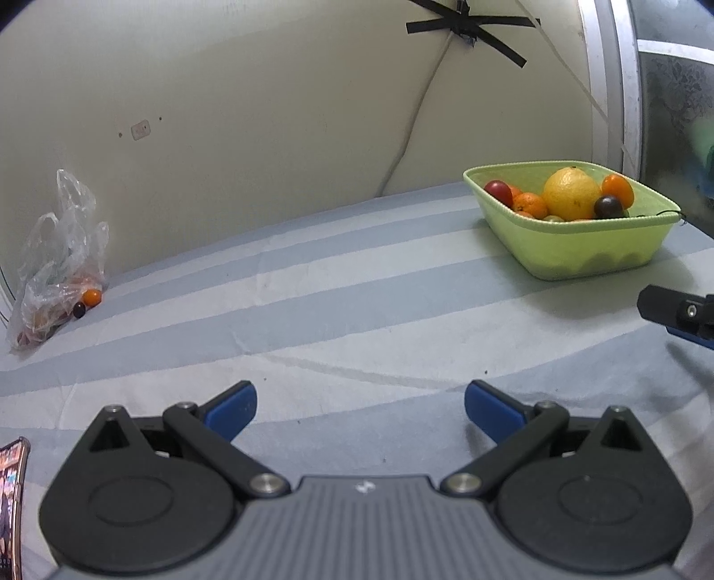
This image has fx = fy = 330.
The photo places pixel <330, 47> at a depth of 36.5 centimetres.
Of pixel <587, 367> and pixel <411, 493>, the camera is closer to pixel <411, 493>.
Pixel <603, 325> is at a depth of 17.8 centimetres.
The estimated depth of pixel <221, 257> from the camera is 40.7 centimetres.
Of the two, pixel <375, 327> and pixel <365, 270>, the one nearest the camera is pixel <375, 327>.
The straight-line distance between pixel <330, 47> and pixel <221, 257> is 33.5 centimetres.
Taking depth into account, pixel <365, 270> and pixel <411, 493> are 24.2 centimetres apart.
